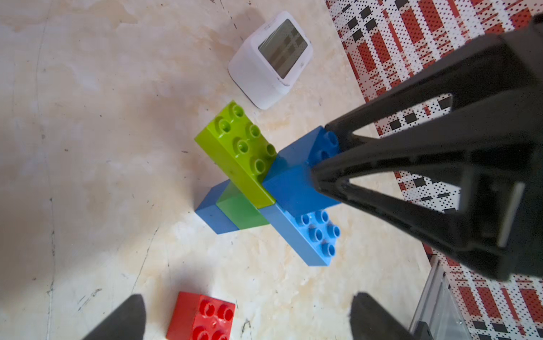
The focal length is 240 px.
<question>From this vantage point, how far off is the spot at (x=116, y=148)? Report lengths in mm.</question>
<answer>186 millimeters.</answer>
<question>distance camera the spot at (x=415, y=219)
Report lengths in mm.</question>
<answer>112 millimeters.</answer>
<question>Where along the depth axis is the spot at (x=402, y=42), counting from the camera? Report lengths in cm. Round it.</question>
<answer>57 centimeters.</answer>
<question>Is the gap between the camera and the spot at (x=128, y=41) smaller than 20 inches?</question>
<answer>Yes.</answer>
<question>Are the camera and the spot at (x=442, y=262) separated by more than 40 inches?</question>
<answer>No.</answer>
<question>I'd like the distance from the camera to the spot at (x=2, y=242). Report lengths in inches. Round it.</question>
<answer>5 inches.</answer>
